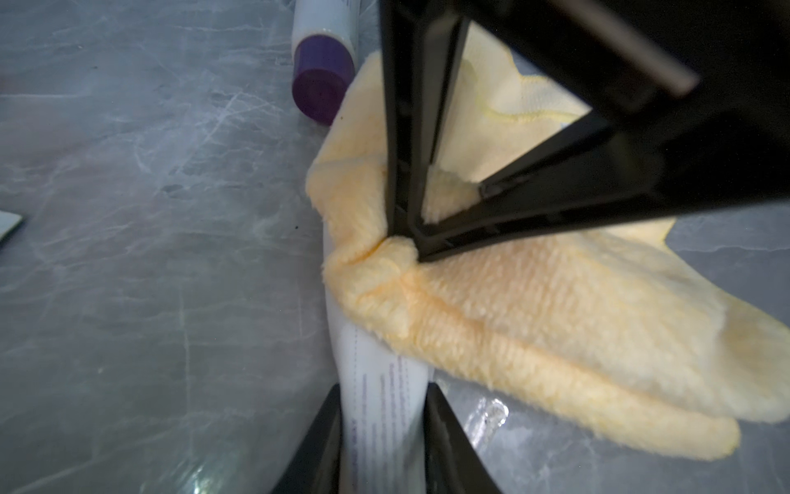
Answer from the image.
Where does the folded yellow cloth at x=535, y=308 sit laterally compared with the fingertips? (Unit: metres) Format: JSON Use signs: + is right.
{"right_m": 0.040}

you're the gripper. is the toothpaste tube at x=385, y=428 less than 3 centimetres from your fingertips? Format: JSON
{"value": true}

